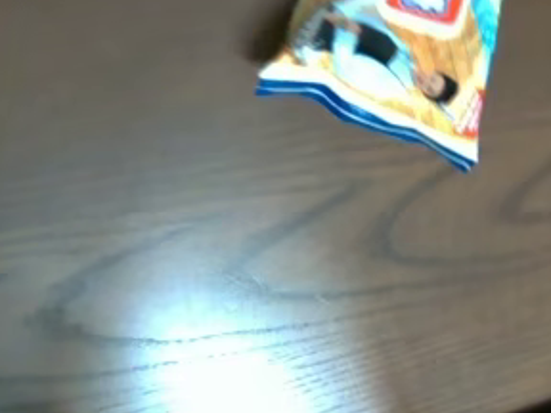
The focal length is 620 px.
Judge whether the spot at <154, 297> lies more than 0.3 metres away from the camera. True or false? true
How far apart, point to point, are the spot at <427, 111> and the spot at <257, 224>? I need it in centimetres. ~12.5 centimetres
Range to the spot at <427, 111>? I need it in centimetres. ~32.9 centimetres
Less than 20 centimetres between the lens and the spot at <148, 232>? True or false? false
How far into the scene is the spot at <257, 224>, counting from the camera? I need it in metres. ~0.387 metres
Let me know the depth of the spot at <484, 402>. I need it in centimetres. ~45.1 centimetres
